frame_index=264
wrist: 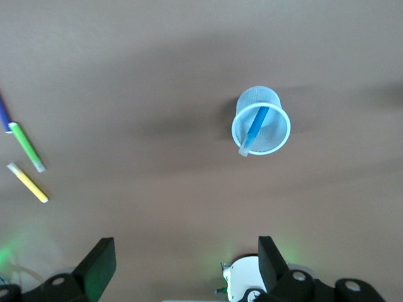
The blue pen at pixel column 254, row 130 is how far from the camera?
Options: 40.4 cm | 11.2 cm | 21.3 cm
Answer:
40.4 cm
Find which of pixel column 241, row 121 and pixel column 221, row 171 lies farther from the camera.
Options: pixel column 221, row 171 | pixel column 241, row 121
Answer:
pixel column 221, row 171
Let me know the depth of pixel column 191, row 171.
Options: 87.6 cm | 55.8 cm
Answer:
55.8 cm
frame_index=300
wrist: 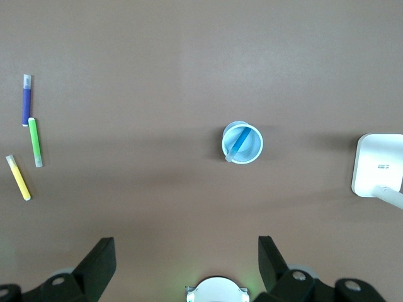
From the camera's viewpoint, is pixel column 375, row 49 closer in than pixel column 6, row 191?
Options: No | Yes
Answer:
Yes
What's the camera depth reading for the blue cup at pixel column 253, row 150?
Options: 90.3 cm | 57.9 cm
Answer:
57.9 cm
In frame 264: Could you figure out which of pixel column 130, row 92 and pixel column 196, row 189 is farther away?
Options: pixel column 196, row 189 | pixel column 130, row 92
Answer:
pixel column 196, row 189
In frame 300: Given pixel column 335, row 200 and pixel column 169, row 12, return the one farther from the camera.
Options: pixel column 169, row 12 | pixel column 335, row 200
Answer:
pixel column 335, row 200
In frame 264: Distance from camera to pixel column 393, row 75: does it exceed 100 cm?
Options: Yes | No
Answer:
No
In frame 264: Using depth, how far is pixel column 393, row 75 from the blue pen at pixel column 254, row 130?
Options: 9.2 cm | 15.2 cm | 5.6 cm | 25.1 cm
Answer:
25.1 cm
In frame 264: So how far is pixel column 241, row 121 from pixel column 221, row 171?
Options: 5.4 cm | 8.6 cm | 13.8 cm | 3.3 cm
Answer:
13.8 cm
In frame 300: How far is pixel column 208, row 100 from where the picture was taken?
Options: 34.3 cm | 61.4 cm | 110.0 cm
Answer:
61.4 cm
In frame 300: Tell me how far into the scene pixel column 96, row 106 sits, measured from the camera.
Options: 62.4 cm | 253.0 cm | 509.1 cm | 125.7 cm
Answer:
62.4 cm
